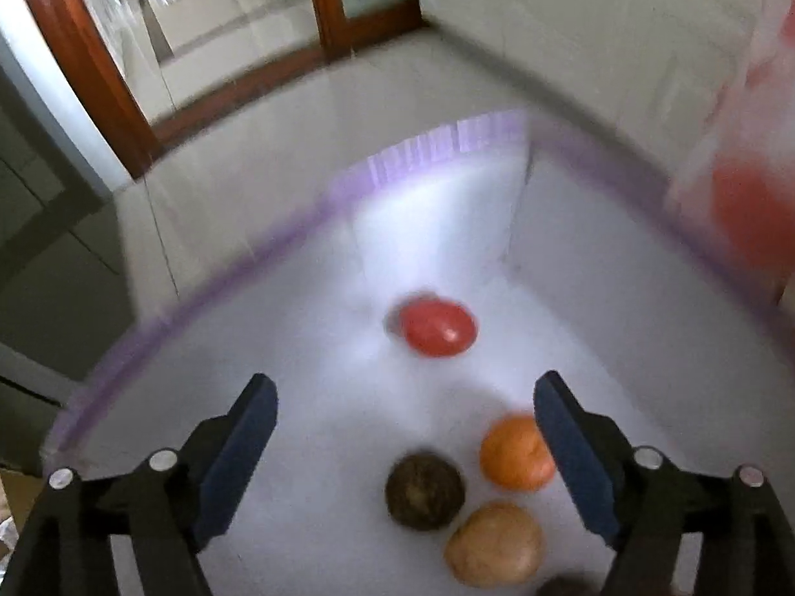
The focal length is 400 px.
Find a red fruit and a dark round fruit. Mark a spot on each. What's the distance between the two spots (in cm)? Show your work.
Red fruit: pixel (438, 328), depth ≈ 20.7 cm
Dark round fruit: pixel (425, 491), depth ≈ 16.7 cm
Gap in the image plane ≈ 7.4 cm
Depth gap = 20.7 - 16.7 = 4.0 cm
Straight-line distance = sqrt(gap in the image plane^2 + depth gap^2) = sqrt(7.4^2 + 4.0^2) = 8.4 cm
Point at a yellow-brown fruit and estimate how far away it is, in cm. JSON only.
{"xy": [495, 544], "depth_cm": 13.9}
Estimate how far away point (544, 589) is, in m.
0.153
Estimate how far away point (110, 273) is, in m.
0.788
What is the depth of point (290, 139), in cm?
100.0
